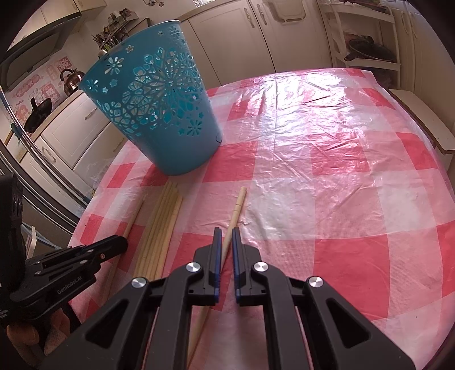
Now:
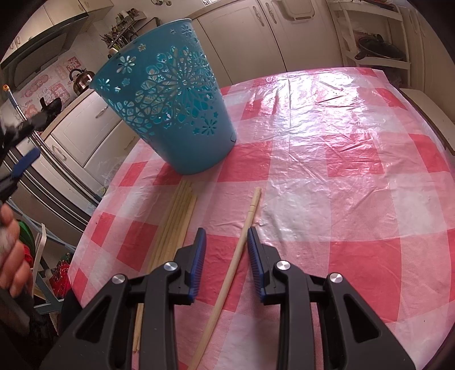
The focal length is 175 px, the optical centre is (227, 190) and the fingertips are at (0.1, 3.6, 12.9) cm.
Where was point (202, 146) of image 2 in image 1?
[188, 146]
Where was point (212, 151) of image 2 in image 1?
[197, 151]
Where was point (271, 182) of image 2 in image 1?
[256, 181]
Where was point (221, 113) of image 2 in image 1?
[206, 113]
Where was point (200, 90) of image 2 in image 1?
[187, 91]
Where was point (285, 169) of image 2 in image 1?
[270, 168]
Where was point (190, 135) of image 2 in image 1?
[175, 136]
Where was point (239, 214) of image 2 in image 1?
[223, 213]
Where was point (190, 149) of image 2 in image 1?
[175, 150]
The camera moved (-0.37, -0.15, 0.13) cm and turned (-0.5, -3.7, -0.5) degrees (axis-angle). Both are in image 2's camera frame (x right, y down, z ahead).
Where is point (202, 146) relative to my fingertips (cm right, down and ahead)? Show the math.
In image 1: (188, 146)
Lens distortion: small
Corrected for the turn = (188, 146) rotated by (0.5, 3.7, 0.5) degrees = (200, 145)
Parallax in x = 200 - 202 = -2 px, too small to triangulate
Depth by eye ~ 18.0 cm
Right of the camera ~ -2.6 cm
Down from the camera ~ -4.7 cm
Offset = (right, down, depth) - fingertips = (-2.6, -4.7, 18.0) - (0.1, 3.6, 12.9) = (-2.7, -8.3, 5.1) cm
Would the fingertips close on that exact spot? no
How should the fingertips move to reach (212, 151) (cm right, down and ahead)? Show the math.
In image 1: (197, 151)
Lens distortion: small
Corrected for the turn = (197, 151) rotated by (0.5, 3.7, 0.5) degrees = (209, 150)
Parallax in x = 209 - 212 = -3 px, too small to triangulate
Depth by eye ~ 19.0 cm
Right of the camera ~ -1.7 cm
Down from the camera ~ -4.4 cm
Offset = (right, down, depth) - fingertips = (-1.7, -4.4, 19.0) - (0.1, 3.6, 12.9) = (-1.8, -8.0, 6.1) cm
Would the fingertips close on that exact spot? no
